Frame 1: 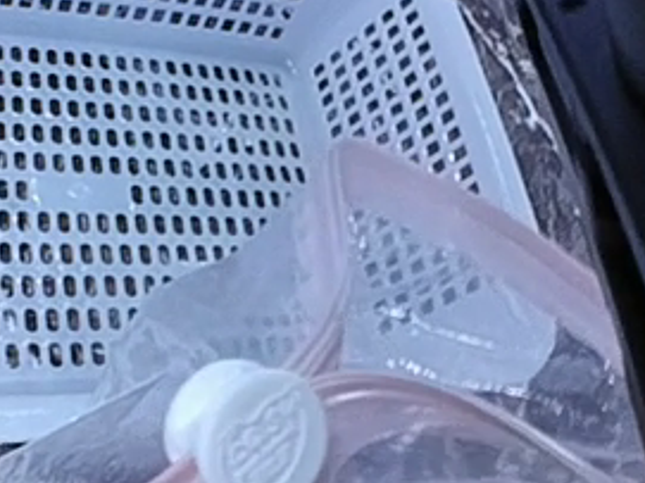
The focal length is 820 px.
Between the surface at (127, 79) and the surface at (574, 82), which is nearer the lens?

The surface at (574, 82).

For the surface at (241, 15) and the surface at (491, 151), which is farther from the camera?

The surface at (241, 15).

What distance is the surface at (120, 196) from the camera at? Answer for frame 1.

38.2 centimeters.

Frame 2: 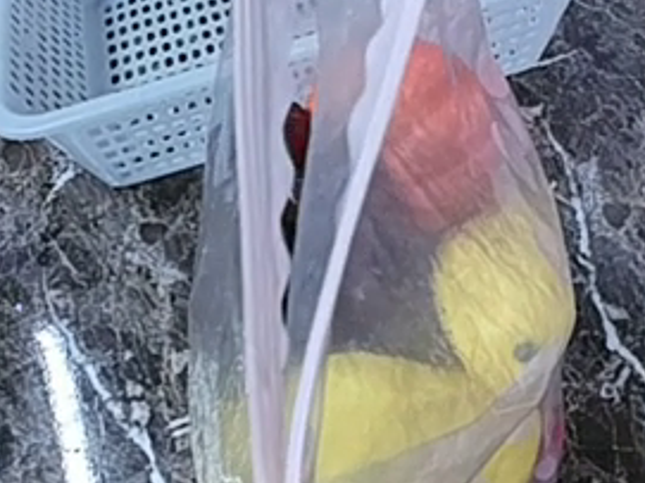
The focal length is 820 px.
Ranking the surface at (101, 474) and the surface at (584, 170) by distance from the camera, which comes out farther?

The surface at (584, 170).

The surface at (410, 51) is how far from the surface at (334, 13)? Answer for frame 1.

5.8 centimeters.

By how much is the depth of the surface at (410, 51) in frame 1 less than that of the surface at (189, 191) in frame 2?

6.6 centimeters.

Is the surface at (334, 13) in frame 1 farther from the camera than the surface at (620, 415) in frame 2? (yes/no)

Yes.

